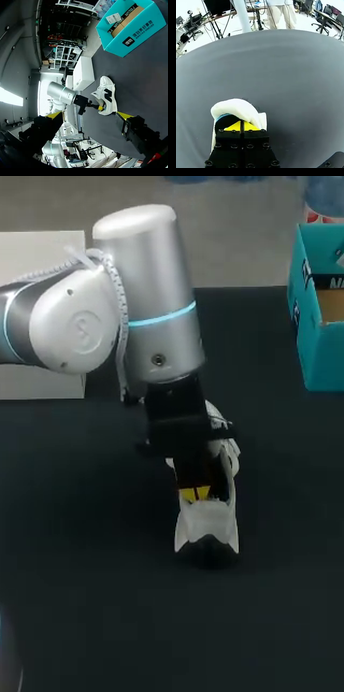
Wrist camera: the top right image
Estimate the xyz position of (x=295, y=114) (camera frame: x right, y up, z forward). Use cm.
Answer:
(8.9, -6.9, 18.7)

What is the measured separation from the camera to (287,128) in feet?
0.568

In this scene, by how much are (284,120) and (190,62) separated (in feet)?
1.481

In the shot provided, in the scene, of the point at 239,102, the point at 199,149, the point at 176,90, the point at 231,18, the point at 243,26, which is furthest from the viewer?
the point at 231,18

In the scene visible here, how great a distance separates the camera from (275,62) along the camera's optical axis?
25.9 cm

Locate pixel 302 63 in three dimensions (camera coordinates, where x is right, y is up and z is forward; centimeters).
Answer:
(14.5, 6.9, 25.6)

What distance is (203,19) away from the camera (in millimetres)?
2443

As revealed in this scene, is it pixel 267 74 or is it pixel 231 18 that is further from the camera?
pixel 231 18

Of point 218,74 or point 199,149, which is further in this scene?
point 218,74

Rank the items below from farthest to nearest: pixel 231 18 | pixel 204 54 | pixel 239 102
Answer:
pixel 231 18
pixel 204 54
pixel 239 102

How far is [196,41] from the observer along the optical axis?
191.8 centimetres

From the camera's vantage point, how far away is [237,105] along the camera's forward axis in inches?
3.95

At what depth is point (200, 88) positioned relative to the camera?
0.758 feet

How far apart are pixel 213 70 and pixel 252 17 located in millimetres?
1473

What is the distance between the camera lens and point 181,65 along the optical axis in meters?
0.308

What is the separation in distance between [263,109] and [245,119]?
10.0 centimetres

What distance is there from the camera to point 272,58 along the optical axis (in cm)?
26.6

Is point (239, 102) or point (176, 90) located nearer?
point (239, 102)

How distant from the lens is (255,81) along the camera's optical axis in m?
0.231

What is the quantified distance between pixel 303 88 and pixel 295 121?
9.0 cm

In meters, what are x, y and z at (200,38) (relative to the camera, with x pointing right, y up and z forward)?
(-1.757, 1.491, 1.950)

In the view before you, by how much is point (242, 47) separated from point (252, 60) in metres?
0.083

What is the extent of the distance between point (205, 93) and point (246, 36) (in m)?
0.292
